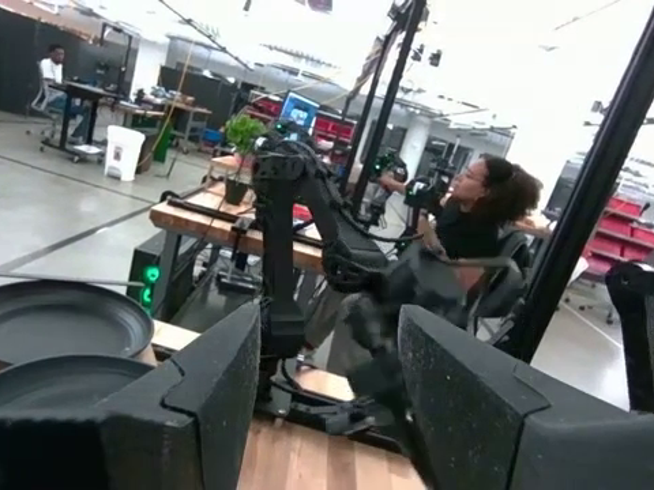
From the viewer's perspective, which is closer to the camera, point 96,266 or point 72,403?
point 72,403

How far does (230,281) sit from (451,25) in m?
3.613

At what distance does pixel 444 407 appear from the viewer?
8.2 cm

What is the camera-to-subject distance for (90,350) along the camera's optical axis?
1.575ft

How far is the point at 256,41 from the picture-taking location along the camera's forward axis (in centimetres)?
474.5

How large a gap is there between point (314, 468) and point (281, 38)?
190.28 inches

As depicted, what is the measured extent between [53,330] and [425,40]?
16.135 feet

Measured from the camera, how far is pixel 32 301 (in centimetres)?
51.8

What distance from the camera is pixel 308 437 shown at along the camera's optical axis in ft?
2.265

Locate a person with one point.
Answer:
(484, 223)

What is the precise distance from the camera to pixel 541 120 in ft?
15.308

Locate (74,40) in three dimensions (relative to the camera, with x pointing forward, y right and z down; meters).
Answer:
(4.952, -2.967, -2.411)

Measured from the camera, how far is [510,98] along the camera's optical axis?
184.30 inches

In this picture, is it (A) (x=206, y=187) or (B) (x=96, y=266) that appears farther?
(B) (x=96, y=266)

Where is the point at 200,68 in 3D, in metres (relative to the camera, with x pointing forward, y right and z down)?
(5.026, -1.466, -2.049)

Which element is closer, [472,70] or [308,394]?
[308,394]

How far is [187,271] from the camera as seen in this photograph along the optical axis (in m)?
2.345

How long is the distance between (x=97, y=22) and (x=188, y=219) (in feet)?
14.873
